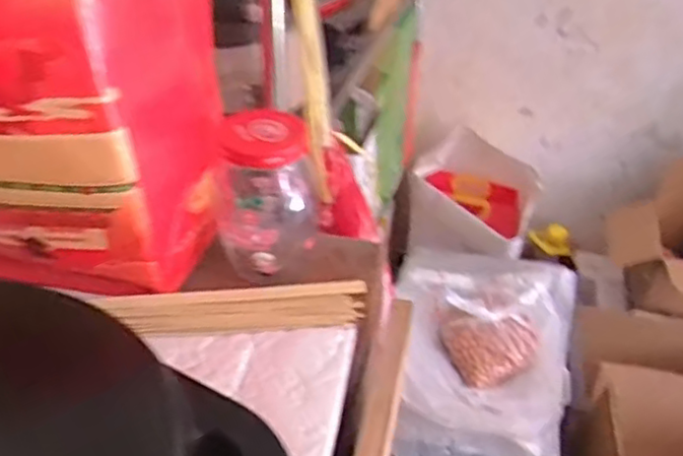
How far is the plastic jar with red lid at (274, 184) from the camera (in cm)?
67.4
